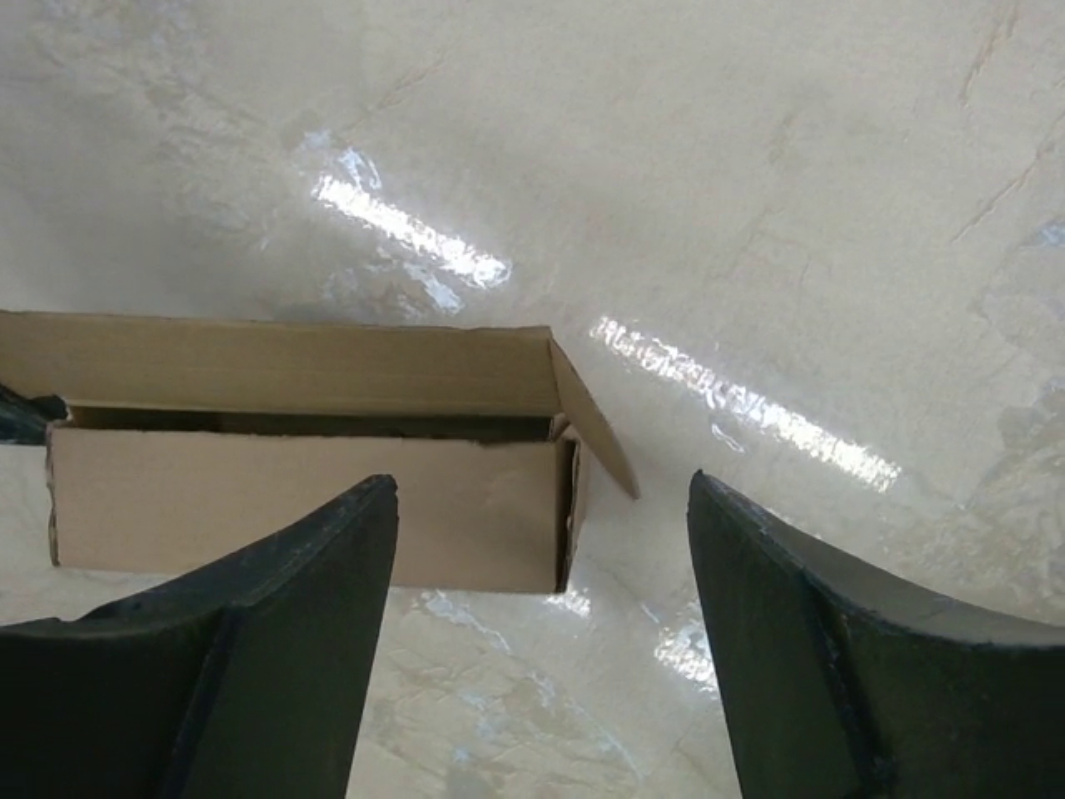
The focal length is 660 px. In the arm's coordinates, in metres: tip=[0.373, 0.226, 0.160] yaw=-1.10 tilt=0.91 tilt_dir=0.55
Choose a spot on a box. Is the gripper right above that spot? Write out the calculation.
Box: pixel (205, 433)
Where the gripper would land: (559, 474)
Gap right in the image ~ -0.115 m
Gap up in the image ~ 0.012 m
Image right, in the arm's axes = (cos(yaw), sin(yaw)) = (cos(-1.10), sin(-1.10)) = (0.454, -0.891)
Image up, in the arm's axes = (-sin(yaw), cos(yaw)) = (0.891, 0.454)
Move = gap right * image right + gap up * image up = -0.115 * (0.454, -0.891) + 0.012 * (0.891, 0.454) = (-0.042, 0.108) m
Target = tip + move = (0.373, 0.226) + (-0.042, 0.108) = (0.331, 0.334) m
Length of the move = sqrt((-0.042)**2 + 0.108**2) = 0.116 m
Lined up (within 0.02 m)? 0.116 >= 0.02, so no
